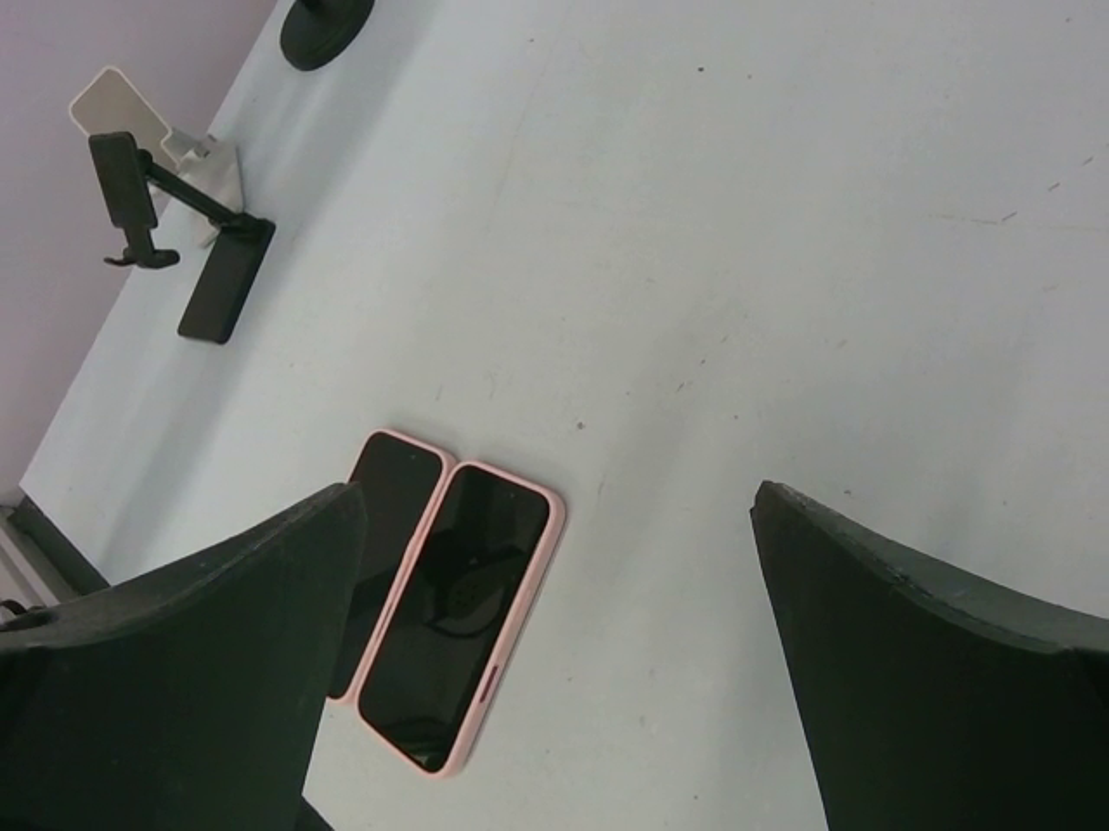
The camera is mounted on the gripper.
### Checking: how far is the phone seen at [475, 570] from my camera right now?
Approx. 35.4 centimetres.

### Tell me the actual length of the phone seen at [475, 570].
Approx. 15.3 centimetres.

